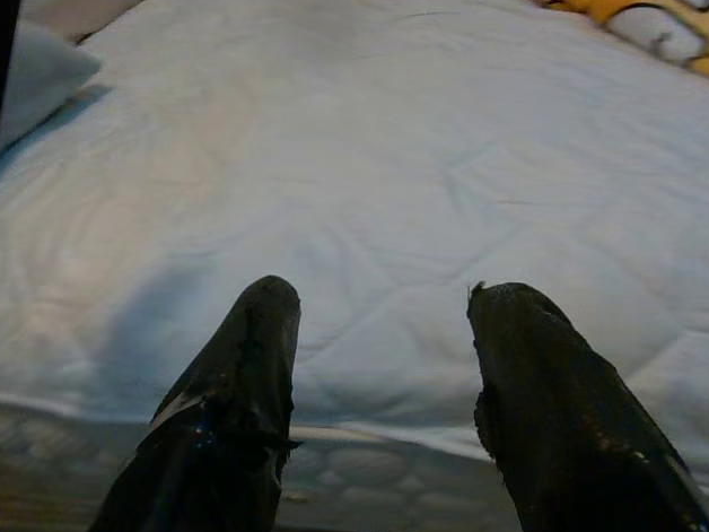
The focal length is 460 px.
Q1. distance camera pixel x=615, y=319
A) 29.5 cm
B) 13.5 cm
C) 64.4 cm
A1. A) 29.5 cm

Q2. Does the camera see pixel x=366, y=141 at a greater distance than pixel x=504, y=443?
A) Yes
B) No
A2. A) Yes

Q3. Where along the depth axis is pixel x=22, y=296, counting from the camera?
A) 4.9 cm
B) 18.5 cm
C) 35.7 cm
D) 9.5 cm
A3. C) 35.7 cm

